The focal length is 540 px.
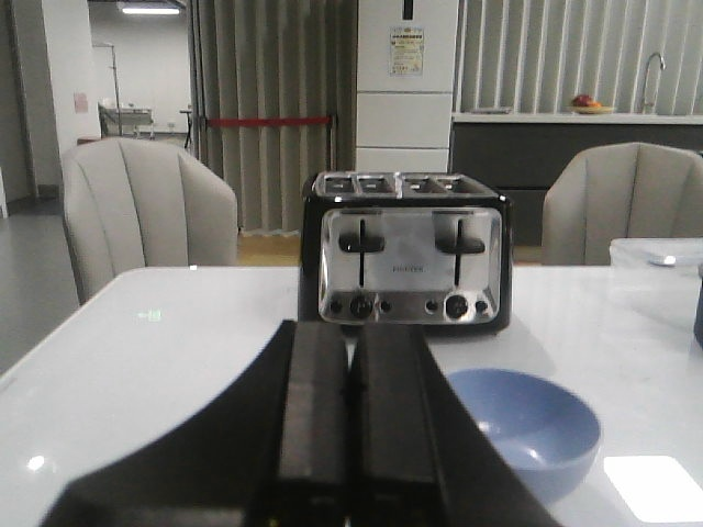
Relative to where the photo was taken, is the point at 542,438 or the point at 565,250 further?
the point at 565,250

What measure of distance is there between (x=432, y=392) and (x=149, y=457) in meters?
0.04

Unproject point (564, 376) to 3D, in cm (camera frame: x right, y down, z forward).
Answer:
(22.7, 14.7, 58.2)

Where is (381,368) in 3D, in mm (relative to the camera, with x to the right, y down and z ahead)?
(5, 23, 98)

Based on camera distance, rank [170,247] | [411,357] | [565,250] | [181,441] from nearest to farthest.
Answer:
[181,441] < [411,357] < [170,247] < [565,250]

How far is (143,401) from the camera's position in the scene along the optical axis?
1.717ft

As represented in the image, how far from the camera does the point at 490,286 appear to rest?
0.65m

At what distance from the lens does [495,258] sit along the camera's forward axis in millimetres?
649

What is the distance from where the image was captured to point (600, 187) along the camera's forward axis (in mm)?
1780

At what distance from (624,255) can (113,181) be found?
4.207 ft

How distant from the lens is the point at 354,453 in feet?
0.26

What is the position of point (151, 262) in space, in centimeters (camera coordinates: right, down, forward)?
(-60.2, 7.1, 161.8)

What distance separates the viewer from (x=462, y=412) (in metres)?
0.09

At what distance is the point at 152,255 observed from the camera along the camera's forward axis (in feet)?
5.29

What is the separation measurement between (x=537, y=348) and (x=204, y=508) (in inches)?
25.23

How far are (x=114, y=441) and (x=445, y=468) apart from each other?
46.5 centimetres

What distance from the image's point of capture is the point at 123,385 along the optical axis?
552 mm

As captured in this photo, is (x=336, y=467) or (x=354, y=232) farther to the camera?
(x=354, y=232)

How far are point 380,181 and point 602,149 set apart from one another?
1.32 meters

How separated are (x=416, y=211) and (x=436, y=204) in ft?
0.08

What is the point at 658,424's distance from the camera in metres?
0.50

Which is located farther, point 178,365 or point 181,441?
point 178,365

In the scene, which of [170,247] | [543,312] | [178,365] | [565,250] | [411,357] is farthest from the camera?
[565,250]
